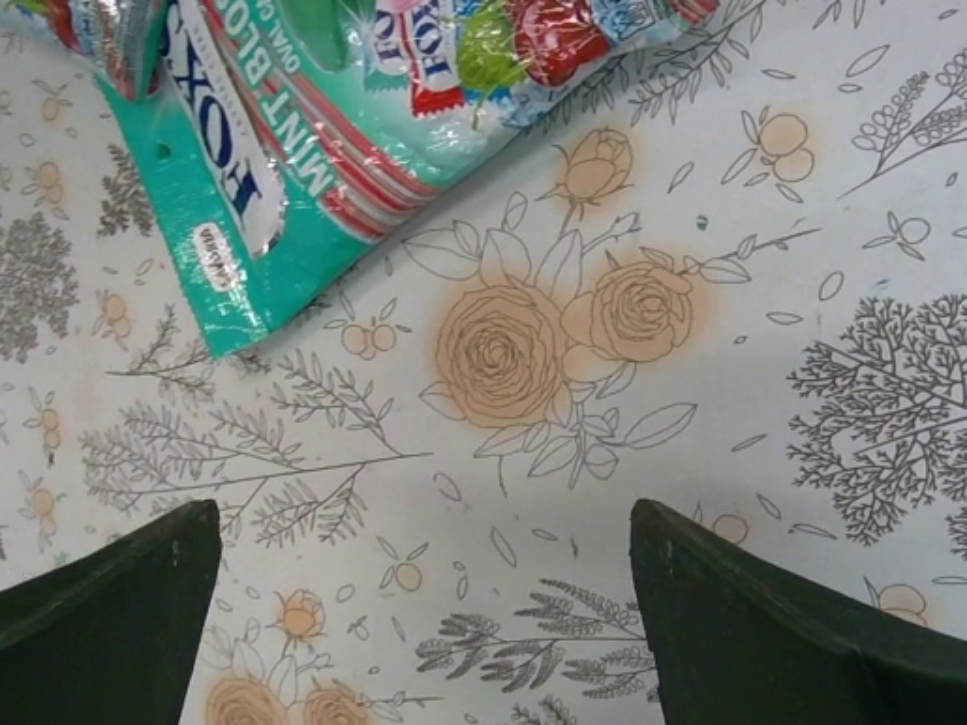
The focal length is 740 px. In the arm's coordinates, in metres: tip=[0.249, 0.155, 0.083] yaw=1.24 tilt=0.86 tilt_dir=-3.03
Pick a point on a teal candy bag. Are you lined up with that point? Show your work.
Teal candy bag: pixel (335, 96)
Going straight down, the gripper lands at: (535, 465)
Gap right in the image ≈ -0.046 m
Gap up in the image ≈ 0.100 m
Image right, in the arm's axes = (cos(yaw), sin(yaw)) = (cos(1.24), sin(1.24)) = (0.325, 0.946)
Image up, in the arm's axes = (-sin(yaw), cos(yaw)) = (-0.946, 0.325)
Move = gap right × image right + gap up × image up = -0.046 × (0.325, 0.946) + 0.100 × (-0.946, 0.325) = (-0.110, -0.011) m
Target = tip + move = (0.249, 0.155) + (-0.110, -0.011) = (0.139, 0.144) m
Length of the move = √((-0.110)² + (-0.011)²) = 0.111 m
Lined up (within 0.02 m)? 0.111 ≥ 0.02, so no
